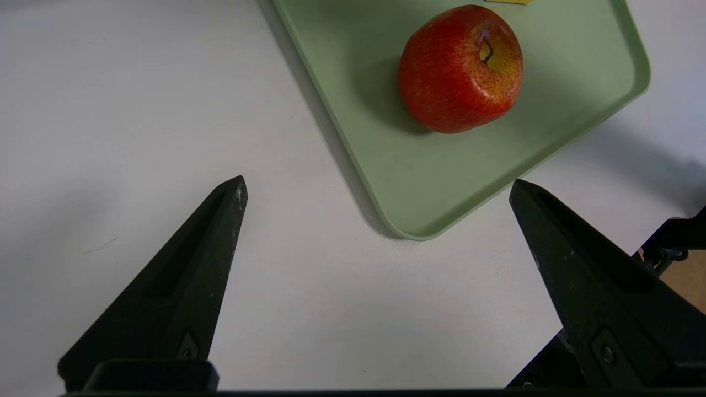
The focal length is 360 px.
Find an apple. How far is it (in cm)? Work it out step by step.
Pixel: (459, 69)
Edges: (400, 91), (520, 47)
Apparent span = √((520 - 400)² + (91 - 47)²) = 128 px
True span ≈ 8.0 cm
Distance from the camera = focal length × true span / apparent span = 360 × 8.0 / 128 = 22.5 cm
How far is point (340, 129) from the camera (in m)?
0.237
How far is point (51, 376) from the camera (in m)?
0.173
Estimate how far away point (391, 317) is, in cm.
24.8
